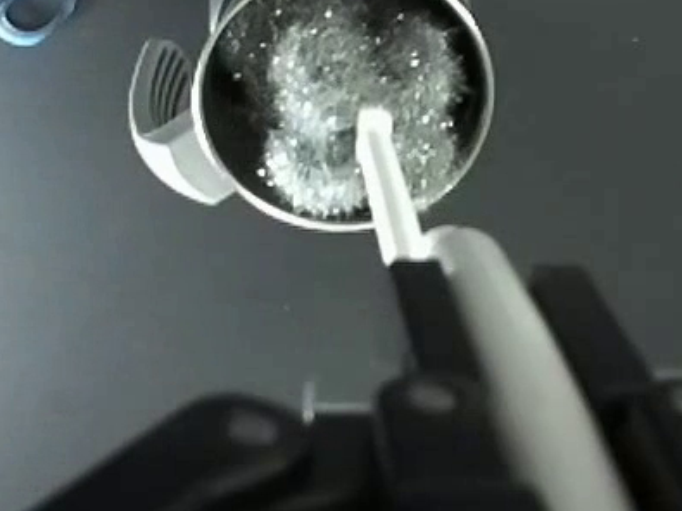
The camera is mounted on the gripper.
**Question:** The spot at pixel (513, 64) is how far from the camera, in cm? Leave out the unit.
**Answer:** 60.1

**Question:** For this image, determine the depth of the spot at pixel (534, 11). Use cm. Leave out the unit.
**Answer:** 58.8

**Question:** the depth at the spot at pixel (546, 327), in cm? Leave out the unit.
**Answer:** 15.3

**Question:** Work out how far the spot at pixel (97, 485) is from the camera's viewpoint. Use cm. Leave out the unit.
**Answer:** 11.1

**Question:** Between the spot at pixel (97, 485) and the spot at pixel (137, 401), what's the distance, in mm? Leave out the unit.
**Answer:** 596

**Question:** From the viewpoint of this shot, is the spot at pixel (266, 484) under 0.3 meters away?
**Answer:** yes

